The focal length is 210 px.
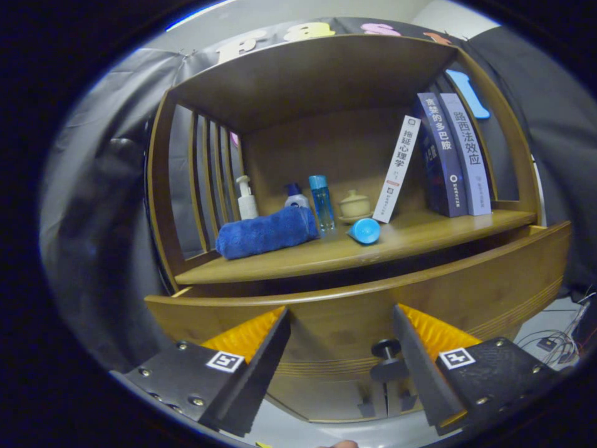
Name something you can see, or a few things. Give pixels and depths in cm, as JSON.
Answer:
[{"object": "drawer", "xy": [376, 299], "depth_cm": 13.1}]

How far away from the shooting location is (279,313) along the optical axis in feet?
0.446

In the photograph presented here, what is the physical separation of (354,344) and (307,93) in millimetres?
532

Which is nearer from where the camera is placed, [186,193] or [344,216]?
[344,216]

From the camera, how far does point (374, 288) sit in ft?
0.435

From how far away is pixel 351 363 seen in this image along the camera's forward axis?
13.8 centimetres

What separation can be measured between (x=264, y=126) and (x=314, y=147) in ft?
0.565

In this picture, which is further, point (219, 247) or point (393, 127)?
point (393, 127)

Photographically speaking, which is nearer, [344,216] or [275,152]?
[344,216]

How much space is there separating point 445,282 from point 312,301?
0.341ft

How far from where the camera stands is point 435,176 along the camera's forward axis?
0.311 meters

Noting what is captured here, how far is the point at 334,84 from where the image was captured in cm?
35.6

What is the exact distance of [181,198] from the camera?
60.4 cm

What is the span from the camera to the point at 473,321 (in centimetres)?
11.3

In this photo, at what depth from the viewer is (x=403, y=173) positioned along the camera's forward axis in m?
0.327

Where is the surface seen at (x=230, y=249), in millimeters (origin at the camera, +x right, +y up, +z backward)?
(-108, -44, -305)

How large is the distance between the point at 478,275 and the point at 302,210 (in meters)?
0.283

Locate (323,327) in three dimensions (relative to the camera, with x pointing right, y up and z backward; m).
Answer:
(0.016, -0.093, -0.141)
